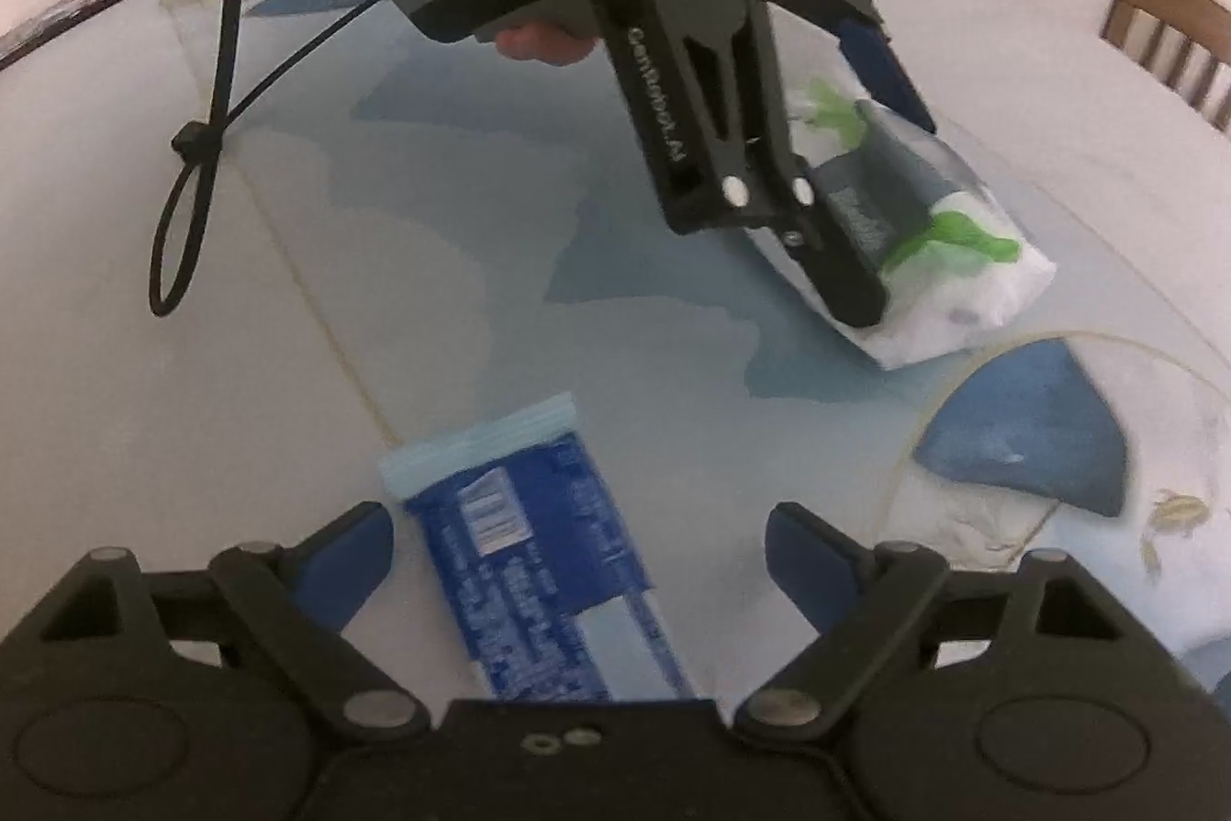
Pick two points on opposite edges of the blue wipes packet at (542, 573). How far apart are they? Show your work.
Physical size ≈ 4.4 cm
Opposite edges: (452, 612), (629, 537)
Size in pixels = √((629 - 452)² + (612 - 537)²) = 192 px
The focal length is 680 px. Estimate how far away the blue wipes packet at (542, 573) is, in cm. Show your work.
Distance = focal length × physical size / size in pixels = 680 × 4.4 / 192 = 15.6 cm
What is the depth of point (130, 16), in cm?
36.3
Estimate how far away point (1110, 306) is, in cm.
22.2
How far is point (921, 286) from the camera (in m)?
0.181
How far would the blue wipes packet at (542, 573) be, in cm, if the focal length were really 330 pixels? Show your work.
Distance = focal length × physical size / size in pixels = 330 × 4.4 / 192 = 7.6 cm
